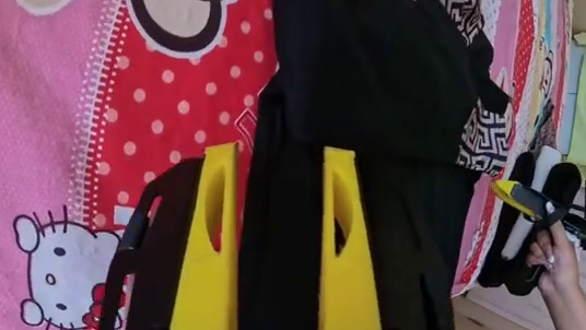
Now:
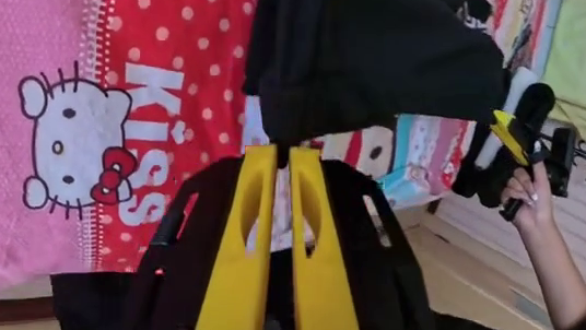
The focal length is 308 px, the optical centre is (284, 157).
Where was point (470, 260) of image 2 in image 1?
out of view
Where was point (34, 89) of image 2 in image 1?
[27, 226]
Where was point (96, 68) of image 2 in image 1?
[84, 212]
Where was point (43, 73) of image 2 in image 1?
[35, 214]
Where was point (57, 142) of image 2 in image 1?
[49, 275]
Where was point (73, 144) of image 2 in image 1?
[64, 278]
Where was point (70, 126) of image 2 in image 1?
[61, 262]
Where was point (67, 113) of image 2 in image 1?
[58, 251]
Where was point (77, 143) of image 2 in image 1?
[67, 278]
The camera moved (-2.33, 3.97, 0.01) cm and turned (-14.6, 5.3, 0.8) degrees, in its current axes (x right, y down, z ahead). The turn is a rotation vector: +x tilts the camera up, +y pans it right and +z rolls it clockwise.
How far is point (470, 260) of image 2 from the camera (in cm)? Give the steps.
Match in image 1: out of view, so can't triangulate
Depth ≈ 215.0 cm
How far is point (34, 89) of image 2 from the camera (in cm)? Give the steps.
Match in image 1: (27, 226)
Lens distortion: too large to triangulate
Depth ≈ 11.7 cm
